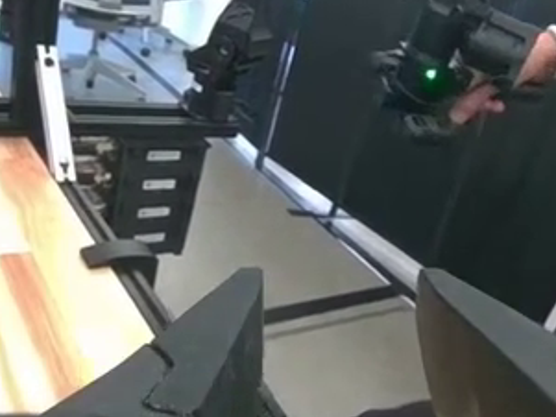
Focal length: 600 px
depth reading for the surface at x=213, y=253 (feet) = 7
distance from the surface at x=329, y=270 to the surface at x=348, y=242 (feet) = 1
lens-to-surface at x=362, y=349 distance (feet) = 6
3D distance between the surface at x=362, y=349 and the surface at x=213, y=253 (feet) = 2
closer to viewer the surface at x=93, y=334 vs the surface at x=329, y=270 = surface at x=93, y=334
